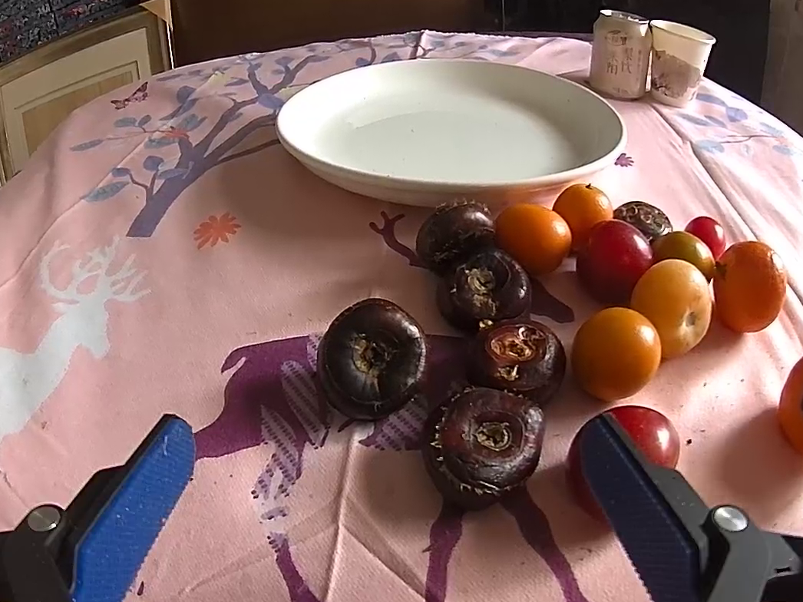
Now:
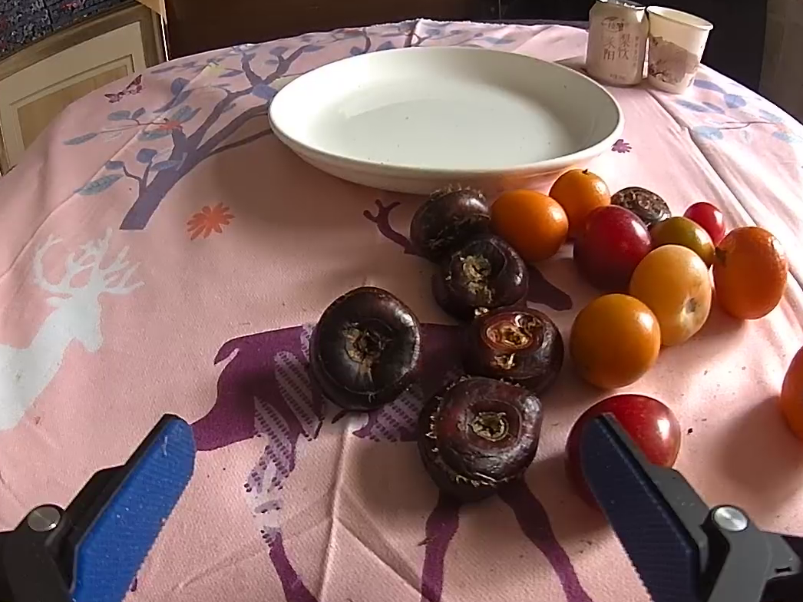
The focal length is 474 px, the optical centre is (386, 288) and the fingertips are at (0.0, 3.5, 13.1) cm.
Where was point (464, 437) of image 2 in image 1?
[468, 447]
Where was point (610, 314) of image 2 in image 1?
[612, 327]
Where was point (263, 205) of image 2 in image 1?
[270, 215]
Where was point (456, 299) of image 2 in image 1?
[461, 311]
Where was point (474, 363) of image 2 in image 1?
[477, 374]
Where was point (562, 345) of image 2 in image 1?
[564, 357]
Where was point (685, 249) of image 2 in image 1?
[686, 263]
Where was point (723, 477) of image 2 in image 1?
[722, 487]
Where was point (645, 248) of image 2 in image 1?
[646, 262]
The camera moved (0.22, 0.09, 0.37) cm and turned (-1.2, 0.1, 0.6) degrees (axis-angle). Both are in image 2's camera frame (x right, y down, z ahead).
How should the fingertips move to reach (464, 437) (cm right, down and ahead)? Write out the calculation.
Same point in image 1: (468, 447)
Lens distortion: small
Corrected for the turn = (468, 447) rotated by (1.2, -0.1, -0.6) degrees = (468, 435)
Parallax in x = 468 - 464 = 4 px, too small to triangulate
Depth by eye ~ 14.6 cm
Right of the camera ~ 2.5 cm
Down from the camera ~ 4.8 cm
From the fingertips = (right, down, depth) - fingertips = (2.5, 4.8, 14.6) - (0.0, 3.5, 13.1) = (2.5, 1.3, 1.5) cm
Between the fingers? maybe
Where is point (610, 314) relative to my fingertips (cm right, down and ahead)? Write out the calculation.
Same point in image 1: (612, 327)
Lens distortion: too large to triangulate
Depth by eye ~ 16.4 cm
Right of the camera ~ 8.5 cm
Down from the camera ~ 1.0 cm
From the fingertips = (right, down, depth) - fingertips = (8.5, 1.0, 16.4) - (0.0, 3.5, 13.1) = (8.5, -2.5, 3.3) cm
Between the fingers? no
